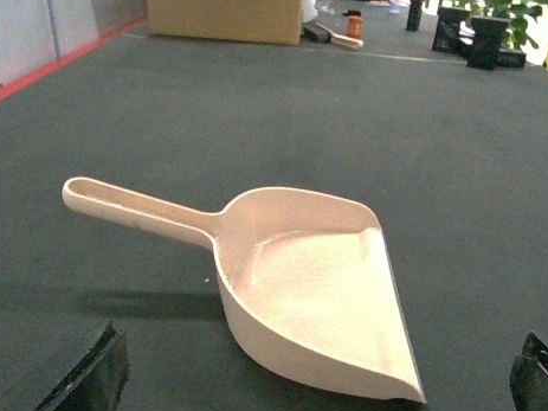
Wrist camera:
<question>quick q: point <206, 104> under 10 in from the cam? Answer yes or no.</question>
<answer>No</answer>
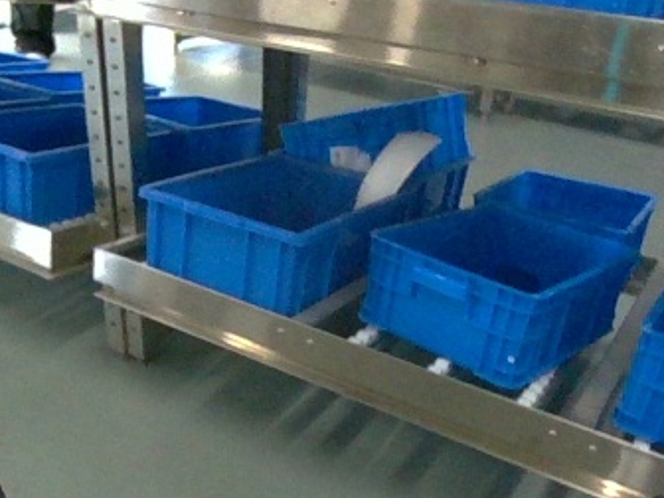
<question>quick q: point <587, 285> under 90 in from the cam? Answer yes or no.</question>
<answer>Yes</answer>
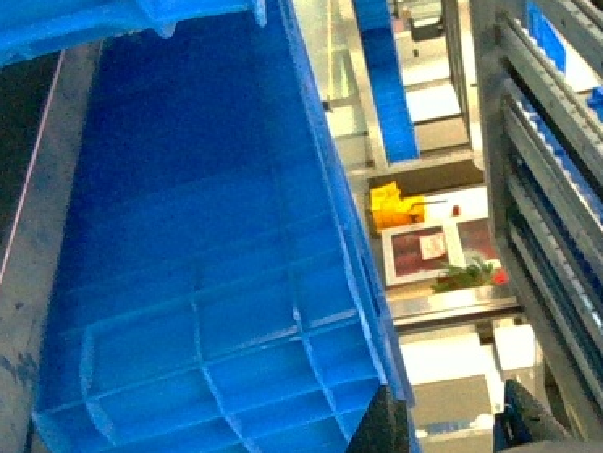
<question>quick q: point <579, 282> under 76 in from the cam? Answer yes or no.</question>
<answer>Yes</answer>
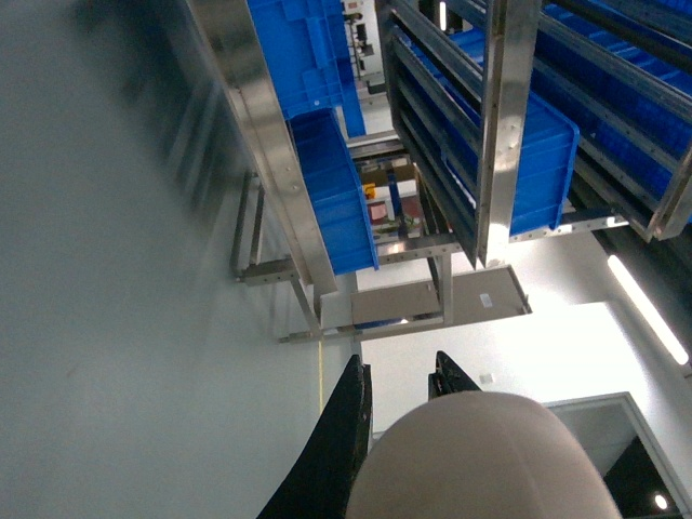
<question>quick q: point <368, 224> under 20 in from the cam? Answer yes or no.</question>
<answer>No</answer>
